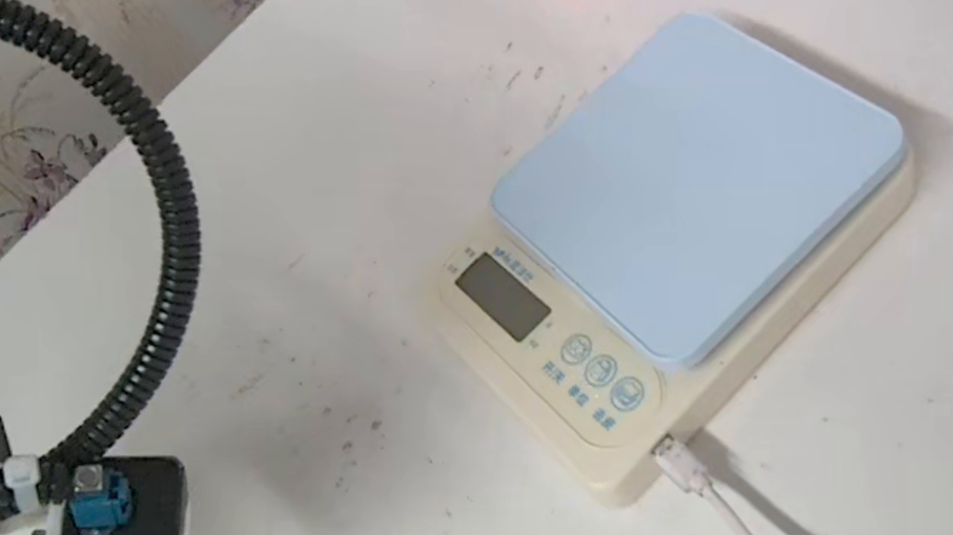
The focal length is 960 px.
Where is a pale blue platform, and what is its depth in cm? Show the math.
Location: (688, 186)
Edges: (580, 291), (804, 69)
Apparent span = √((804 − 580)² + (291 − 69)²) = 315 px
Actual span ≈ 12.2 cm
Depth = focal length × actual span / apparent span = 960 × 12.2 / 315 = 37.2 cm
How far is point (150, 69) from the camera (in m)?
0.651
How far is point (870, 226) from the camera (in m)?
0.361
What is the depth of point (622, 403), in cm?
34.8
